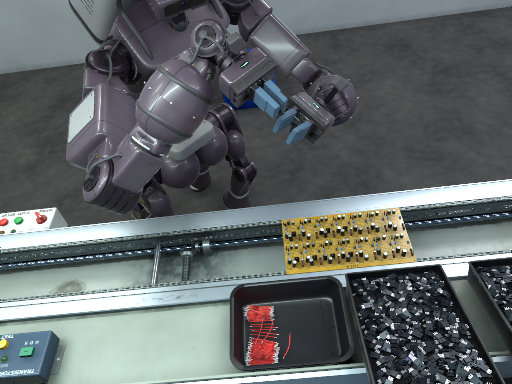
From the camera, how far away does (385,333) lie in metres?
0.77

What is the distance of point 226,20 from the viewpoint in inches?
50.18

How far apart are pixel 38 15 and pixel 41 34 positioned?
136 millimetres

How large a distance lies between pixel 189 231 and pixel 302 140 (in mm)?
1433

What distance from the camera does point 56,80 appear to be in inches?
124.03

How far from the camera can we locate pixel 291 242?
1005 millimetres

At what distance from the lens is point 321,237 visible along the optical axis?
100.5cm

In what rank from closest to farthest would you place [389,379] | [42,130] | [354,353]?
[389,379] → [354,353] → [42,130]

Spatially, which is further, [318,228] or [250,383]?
[318,228]

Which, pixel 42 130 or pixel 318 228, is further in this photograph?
pixel 42 130

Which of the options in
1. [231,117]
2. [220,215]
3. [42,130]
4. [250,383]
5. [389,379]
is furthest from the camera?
[42,130]

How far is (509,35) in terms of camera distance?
2838 millimetres

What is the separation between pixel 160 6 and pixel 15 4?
8.064 ft

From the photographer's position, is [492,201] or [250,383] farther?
[492,201]

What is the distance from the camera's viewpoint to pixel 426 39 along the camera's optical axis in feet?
9.60

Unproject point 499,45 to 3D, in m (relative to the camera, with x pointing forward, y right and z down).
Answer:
(2.776, 1.496, -0.900)

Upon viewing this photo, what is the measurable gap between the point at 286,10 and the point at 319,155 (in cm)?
128.3

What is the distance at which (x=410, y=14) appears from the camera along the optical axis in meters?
3.10

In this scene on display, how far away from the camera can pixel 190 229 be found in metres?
1.07

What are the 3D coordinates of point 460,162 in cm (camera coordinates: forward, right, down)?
(214.7, 97.2, -14.0)

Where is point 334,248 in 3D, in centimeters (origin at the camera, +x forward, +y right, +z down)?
(98.0, 17.0, 12.3)

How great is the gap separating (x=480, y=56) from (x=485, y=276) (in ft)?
7.54

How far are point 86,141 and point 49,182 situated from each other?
1.64m
